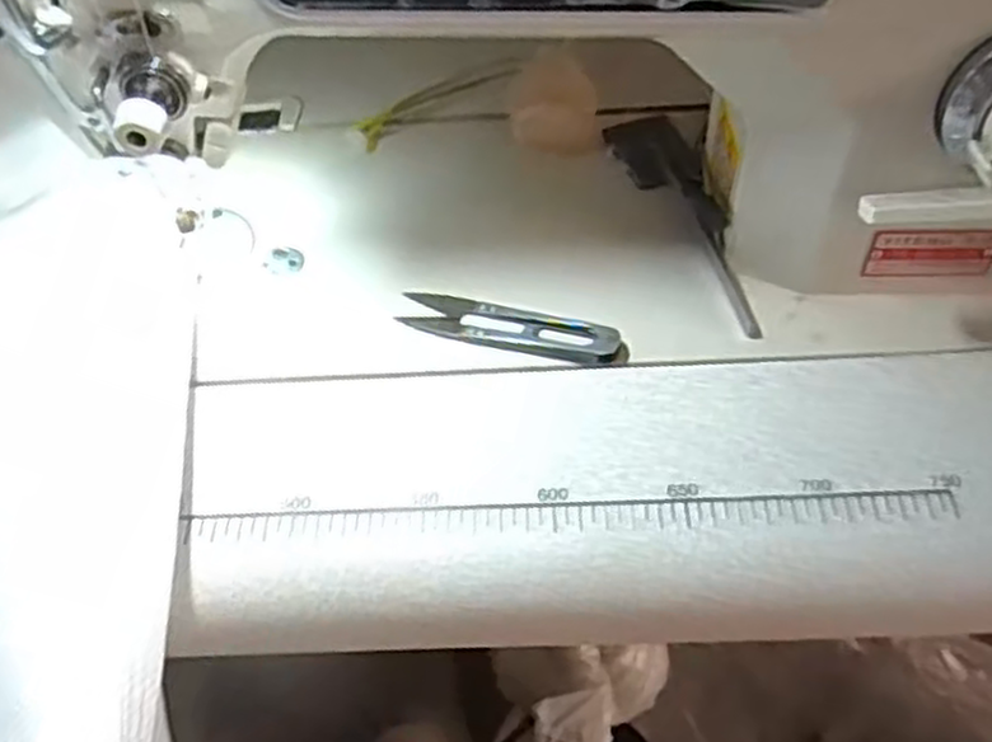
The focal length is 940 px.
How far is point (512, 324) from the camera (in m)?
0.408
